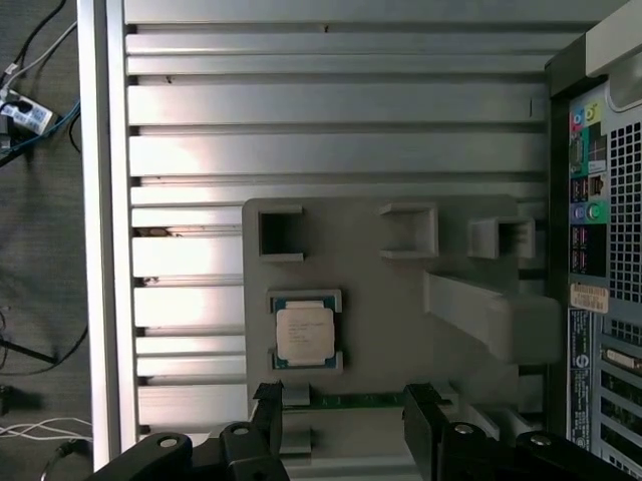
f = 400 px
Query: How far is the long green memory stick at (350, 399) to the cpu at (306, 333)?
Result: 6.4 cm
Query: The grey holder at (380, 320) closer than 48 cm to the lens? (yes/no)
Result: Yes
Query: So how much further back is the cpu at (306, 333) than the surface at (187, 450), then?
Result: 19.9 cm
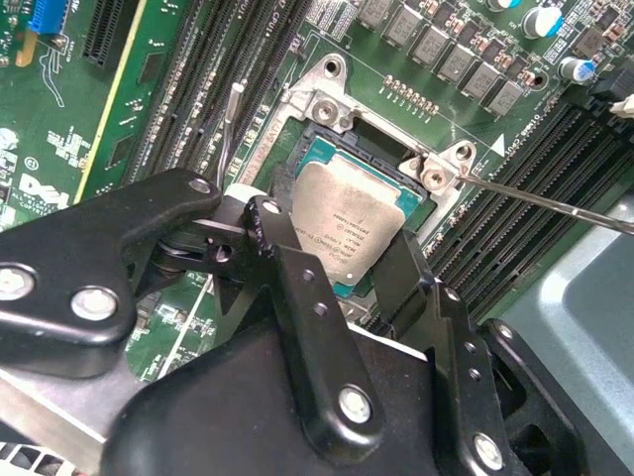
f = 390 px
Query: How far is the open socket at (372, 153) to the thin socket lever at (542, 201)?
Result: 6.1 cm
Query: The thin socket lever at (542, 201) closer than 20 cm to the lens? (yes/no)
Result: Yes
Query: So how much further back is the surface at (184, 327) than the open socket at (372, 153), then?
Result: 4.3 cm
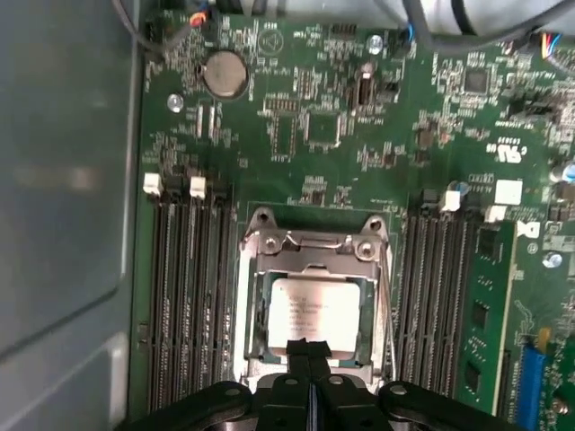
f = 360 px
Query: How far is the green motherboard at (305, 126) to the cpu at (314, 314)?
Result: 9.4 cm
Query: The green motherboard at (305, 126) closer than 9 cm to the lens? (yes/no)
Result: No
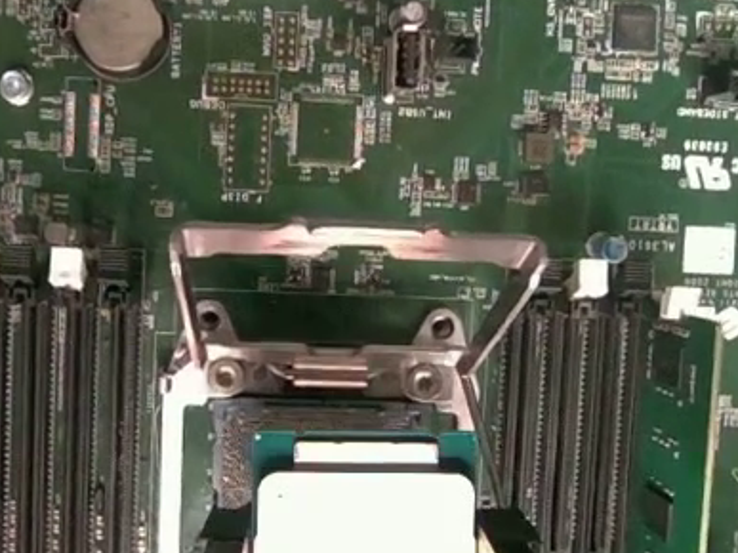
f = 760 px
Query: How far is the green memory stick at (660, 441) to the surface at (35, 103)?
Result: 16.7 cm
Query: The surface at (35, 103) closer than 10 cm to the lens? (yes/no)
Result: No
